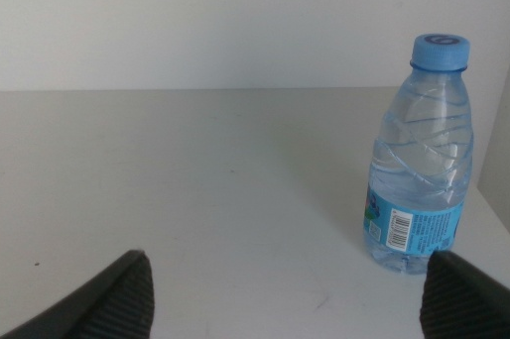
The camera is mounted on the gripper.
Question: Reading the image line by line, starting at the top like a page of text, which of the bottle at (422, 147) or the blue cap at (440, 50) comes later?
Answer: The bottle

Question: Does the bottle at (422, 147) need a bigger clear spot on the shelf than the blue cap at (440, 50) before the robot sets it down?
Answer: Yes

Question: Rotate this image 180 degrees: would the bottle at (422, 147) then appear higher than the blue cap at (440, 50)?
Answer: Yes

